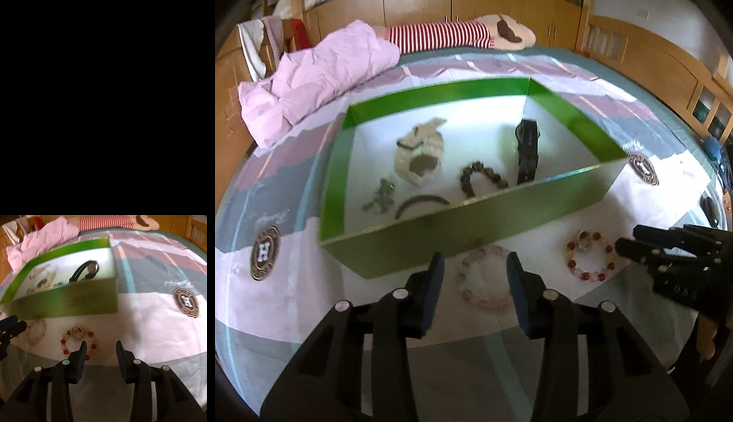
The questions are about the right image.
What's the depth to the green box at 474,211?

I'd say 123mm.

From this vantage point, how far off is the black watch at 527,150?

209mm.

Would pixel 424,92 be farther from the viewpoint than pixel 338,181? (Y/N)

Y

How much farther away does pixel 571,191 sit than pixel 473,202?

Pixel 571,191 is farther by 39mm.

